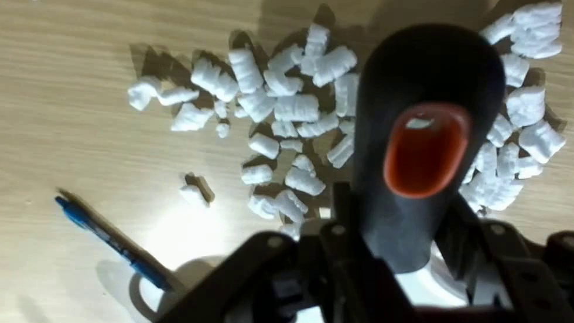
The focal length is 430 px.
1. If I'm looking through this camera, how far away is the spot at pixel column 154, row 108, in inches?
12.5 inches.
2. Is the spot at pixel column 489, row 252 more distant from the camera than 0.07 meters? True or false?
True.
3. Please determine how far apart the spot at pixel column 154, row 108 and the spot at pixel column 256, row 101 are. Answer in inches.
3.0 inches.
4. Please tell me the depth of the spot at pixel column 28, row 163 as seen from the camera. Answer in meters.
0.365 meters.
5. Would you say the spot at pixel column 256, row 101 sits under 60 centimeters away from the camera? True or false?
True.
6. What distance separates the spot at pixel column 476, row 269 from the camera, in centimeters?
12.2 centimeters.
